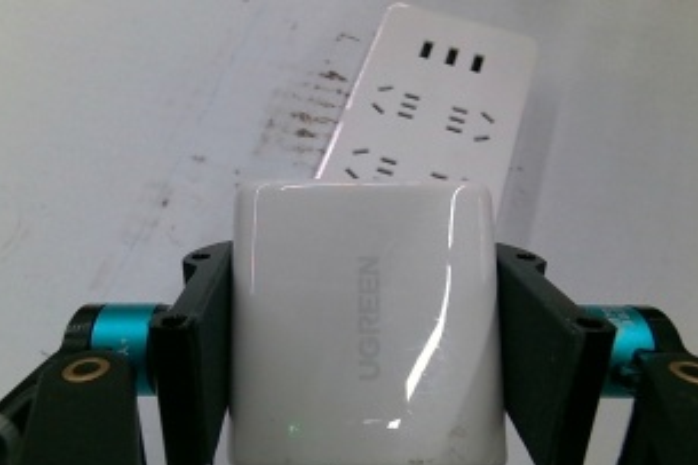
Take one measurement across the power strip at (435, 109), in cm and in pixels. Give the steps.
Physical size: about 8.3 cm
Endpoints: (355, 89), (515, 129)
Size in pixels = sqrt((515 - 355)^2 + (129 - 89)^2) = 165 px
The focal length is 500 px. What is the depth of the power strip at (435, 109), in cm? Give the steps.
Depth = focal length * physical size / size in pixels = 500 * 8.3 / 165 = 25.2 cm
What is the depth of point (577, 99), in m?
0.290
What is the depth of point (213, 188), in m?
0.267
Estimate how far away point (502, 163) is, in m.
0.240
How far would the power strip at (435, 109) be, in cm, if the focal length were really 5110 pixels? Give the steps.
Depth = focal length * physical size / size in pixels = 5110 * 8.3 / 165 = 257.0 cm
